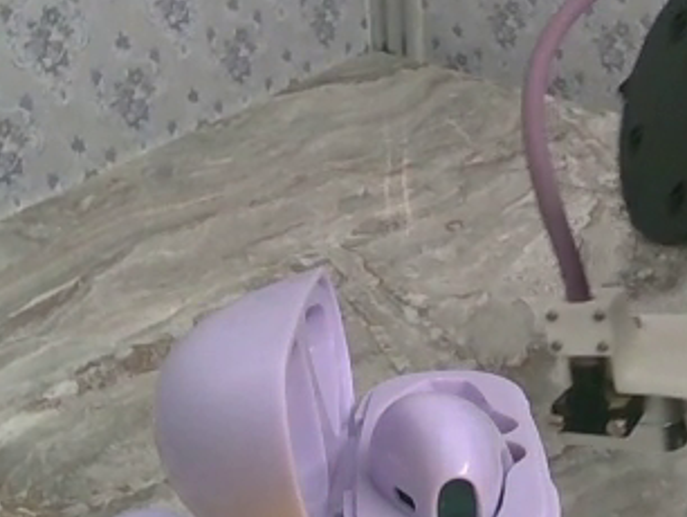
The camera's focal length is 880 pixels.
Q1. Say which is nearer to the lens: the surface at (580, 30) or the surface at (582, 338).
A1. the surface at (582, 338)

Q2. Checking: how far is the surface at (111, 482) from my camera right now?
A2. approx. 16.6 inches

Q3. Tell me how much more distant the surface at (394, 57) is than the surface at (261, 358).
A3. approx. 30.9 inches

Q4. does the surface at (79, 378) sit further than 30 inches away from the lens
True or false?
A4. false

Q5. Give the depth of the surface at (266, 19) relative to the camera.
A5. approx. 31.4 inches

